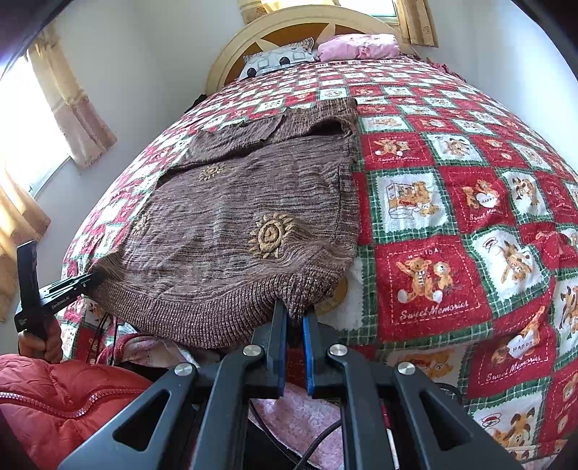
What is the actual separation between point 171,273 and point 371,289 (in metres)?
0.226

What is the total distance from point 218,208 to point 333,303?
0.633 ft

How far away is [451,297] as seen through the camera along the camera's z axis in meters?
0.132

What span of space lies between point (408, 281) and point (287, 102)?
58.4 centimetres

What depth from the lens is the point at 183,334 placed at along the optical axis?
184 millimetres

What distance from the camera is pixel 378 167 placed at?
0.774 ft

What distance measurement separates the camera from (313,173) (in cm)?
25.0

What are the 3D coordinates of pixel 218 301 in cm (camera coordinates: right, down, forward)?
(-6.5, 4.7, 18.7)

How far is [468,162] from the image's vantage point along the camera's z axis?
7.91 inches

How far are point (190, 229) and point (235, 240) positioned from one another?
0.288 feet

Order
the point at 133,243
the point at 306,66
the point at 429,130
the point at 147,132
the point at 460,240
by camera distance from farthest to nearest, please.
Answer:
the point at 147,132 → the point at 306,66 → the point at 133,243 → the point at 429,130 → the point at 460,240

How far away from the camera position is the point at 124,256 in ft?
0.985

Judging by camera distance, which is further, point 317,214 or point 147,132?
point 147,132

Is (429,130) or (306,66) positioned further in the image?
(306,66)

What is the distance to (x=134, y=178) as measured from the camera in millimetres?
558

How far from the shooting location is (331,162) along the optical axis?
248 mm

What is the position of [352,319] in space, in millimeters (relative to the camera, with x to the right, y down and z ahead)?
(45, 51, 153)
